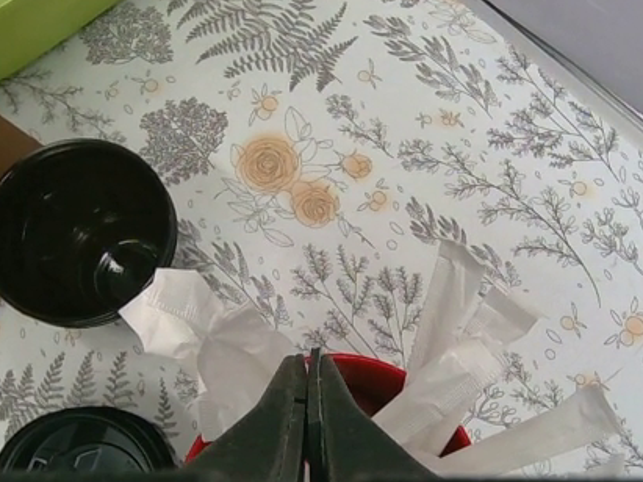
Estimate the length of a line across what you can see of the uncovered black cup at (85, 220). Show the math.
Real size ≈ 8.9 cm
Edges: (6, 300), (144, 162)
Size in the image = sqrt((144 - 6)^2 + (300 - 162)^2) = 195 px
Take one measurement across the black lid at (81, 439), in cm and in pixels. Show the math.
Real size ≈ 7.9 cm
Edges: (10, 439), (165, 439)
Size in the image = 165 - 10 = 155 px
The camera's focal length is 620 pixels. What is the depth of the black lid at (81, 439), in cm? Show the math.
Distance = focal length * real size / size in the image = 620 * 7.9 / 155 = 31.6 cm
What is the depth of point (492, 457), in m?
0.191
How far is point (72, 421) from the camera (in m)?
0.331
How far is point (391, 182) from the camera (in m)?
0.398
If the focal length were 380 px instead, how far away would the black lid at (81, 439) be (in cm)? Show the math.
Distance = focal length * real size / size in the image = 380 * 7.9 / 155 = 19.4 cm
